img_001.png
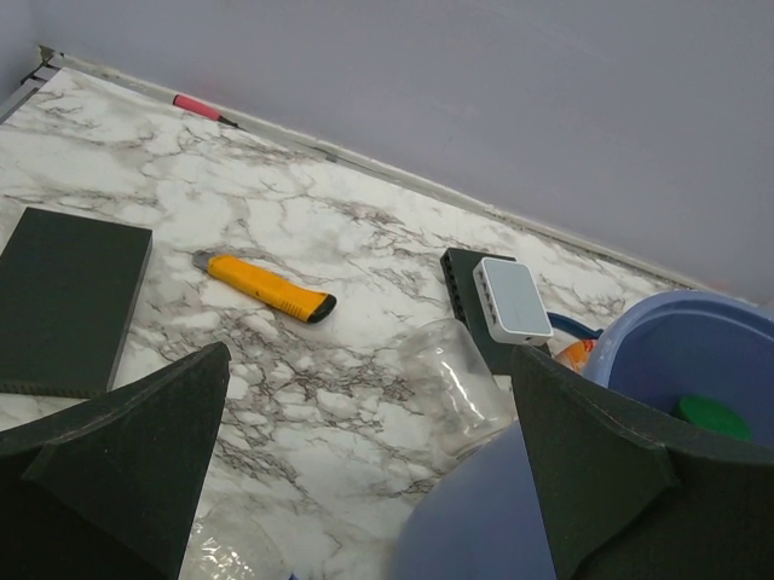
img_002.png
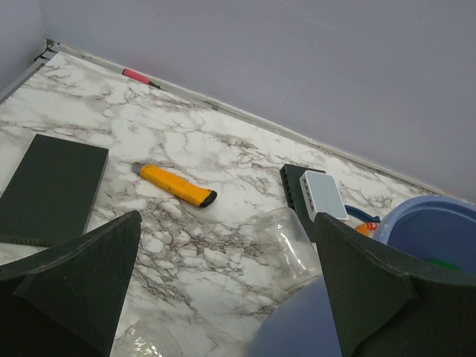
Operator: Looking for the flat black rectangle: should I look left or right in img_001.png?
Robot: left
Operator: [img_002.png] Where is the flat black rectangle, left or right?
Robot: left
